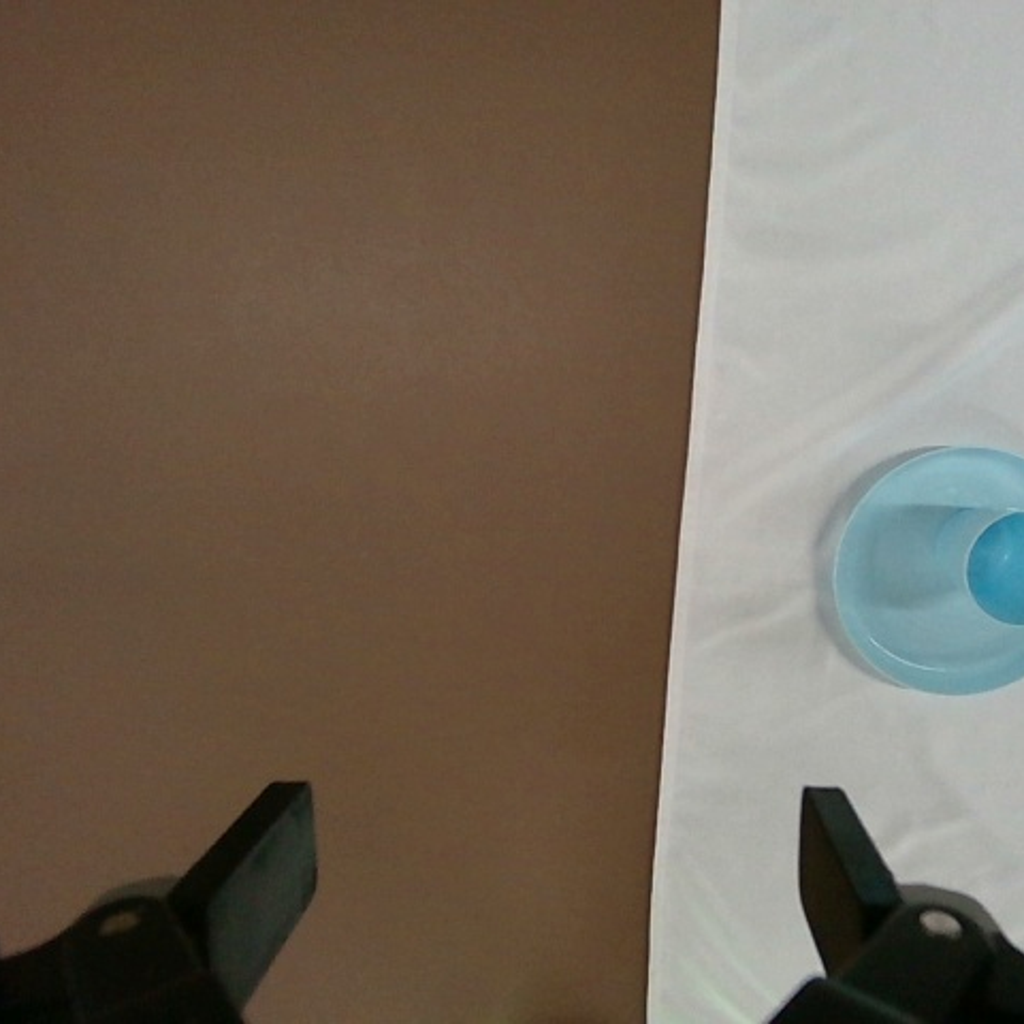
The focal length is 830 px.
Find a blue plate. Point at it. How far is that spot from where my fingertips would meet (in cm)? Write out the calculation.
Where the fingertips would meet: pixel (556, 833), depth ≈ 16.4 cm
Blue plate: pixel (939, 645), depth ≈ 61.9 cm
Ahead = object depth - fingertip depth = 61.9 - 16.4 = 45.5 cm
Right of the fingertips ≈ 25.9 cm
Down from the fingertips ≈ 3.1 cm
Distance = sqrt(ahead^2 + right^2 + down^2) = sqrt(45.5^2 + 25.9^2 + 3.1^2) = 52.4 cm
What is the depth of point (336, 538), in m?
0.63
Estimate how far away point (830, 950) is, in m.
0.13
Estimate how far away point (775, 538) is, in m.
0.61
